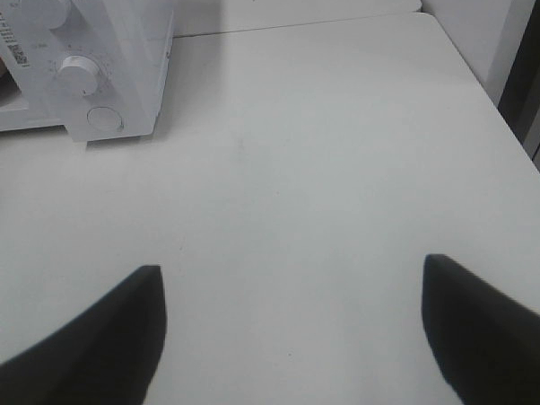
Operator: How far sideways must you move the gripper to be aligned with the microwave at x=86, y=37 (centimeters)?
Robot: Left: 18.3 cm.
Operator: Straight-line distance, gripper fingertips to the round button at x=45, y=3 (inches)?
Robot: About 14.9 in.
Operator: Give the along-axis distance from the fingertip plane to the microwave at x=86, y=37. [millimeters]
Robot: About 348 mm.
